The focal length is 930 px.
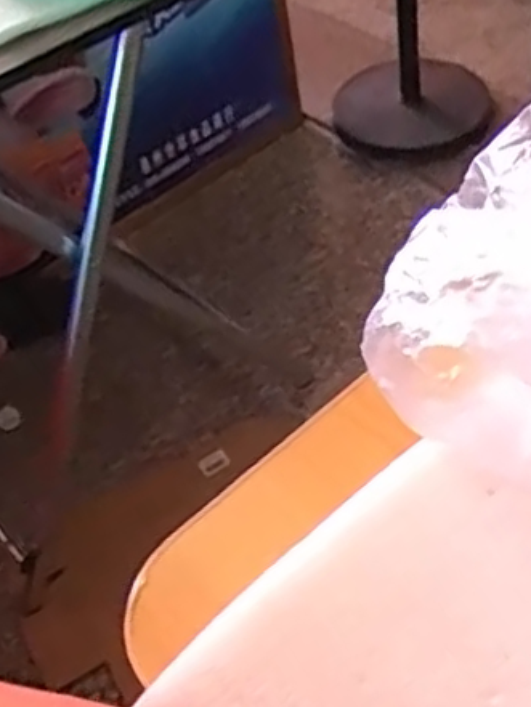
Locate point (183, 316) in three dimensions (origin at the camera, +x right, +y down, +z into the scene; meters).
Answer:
(-0.124, -0.055, 1.454)

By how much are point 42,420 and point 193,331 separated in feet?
0.903

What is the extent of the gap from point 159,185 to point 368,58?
1.991 ft

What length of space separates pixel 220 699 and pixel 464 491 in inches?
4.94

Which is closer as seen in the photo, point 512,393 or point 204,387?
point 512,393

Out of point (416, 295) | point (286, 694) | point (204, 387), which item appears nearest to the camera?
point (416, 295)

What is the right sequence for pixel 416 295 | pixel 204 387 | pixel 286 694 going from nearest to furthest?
pixel 416 295 < pixel 286 694 < pixel 204 387

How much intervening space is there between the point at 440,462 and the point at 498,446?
24 millimetres

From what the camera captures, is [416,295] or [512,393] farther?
[512,393]

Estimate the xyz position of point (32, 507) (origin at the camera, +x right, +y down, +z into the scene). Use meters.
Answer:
(-0.369, 0.248, 1.511)

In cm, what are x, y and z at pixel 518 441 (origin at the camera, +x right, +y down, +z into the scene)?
(10.3, 3.6, 36.7)

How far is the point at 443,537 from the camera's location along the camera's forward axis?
36.1 centimetres

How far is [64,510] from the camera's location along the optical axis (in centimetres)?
150.6

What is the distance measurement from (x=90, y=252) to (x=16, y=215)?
103 mm

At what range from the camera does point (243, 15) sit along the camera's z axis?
5.006ft

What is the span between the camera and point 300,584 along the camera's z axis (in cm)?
35.4

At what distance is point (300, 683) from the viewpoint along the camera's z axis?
0.335 meters

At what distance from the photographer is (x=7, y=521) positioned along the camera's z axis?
4.974 feet

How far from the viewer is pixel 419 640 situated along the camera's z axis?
33.9cm

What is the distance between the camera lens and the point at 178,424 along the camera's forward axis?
1.454 metres

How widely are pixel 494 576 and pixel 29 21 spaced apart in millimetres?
583

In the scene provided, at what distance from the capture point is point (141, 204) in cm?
166.1
